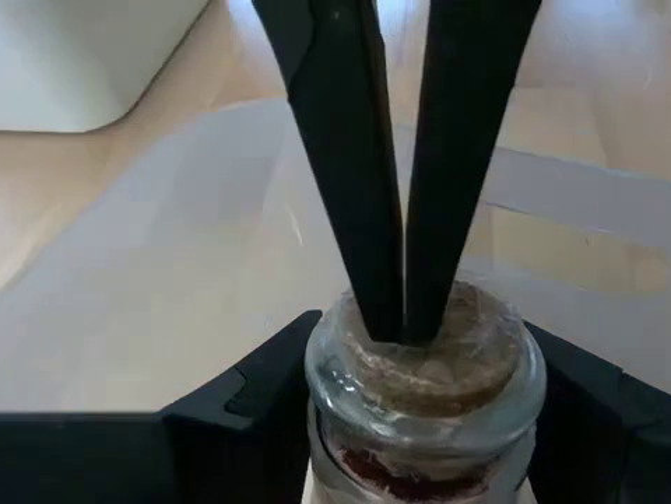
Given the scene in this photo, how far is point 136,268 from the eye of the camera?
18.1 centimetres

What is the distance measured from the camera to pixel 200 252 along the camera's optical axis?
0.181 m

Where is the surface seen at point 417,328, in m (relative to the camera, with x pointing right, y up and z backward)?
(0.013, -0.012, -0.071)

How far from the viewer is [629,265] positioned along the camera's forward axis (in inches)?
5.93

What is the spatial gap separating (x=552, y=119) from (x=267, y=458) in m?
0.194

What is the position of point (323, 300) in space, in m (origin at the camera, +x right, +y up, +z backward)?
(-0.004, -0.017, -0.160)

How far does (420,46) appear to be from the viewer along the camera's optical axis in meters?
0.247

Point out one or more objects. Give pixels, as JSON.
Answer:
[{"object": "glass jar", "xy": [415, 399]}]

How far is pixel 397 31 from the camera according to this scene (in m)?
0.260

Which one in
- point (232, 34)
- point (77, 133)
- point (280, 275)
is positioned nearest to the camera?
point (280, 275)

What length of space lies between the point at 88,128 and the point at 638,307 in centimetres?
25.4

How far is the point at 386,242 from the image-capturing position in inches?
2.45

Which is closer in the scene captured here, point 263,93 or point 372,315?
point 372,315

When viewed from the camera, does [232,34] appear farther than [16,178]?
Yes

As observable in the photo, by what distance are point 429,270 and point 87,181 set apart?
0.203 meters

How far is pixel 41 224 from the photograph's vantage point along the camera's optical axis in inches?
7.98

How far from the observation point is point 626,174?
0.175 metres

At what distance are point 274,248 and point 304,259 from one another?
0.014 metres
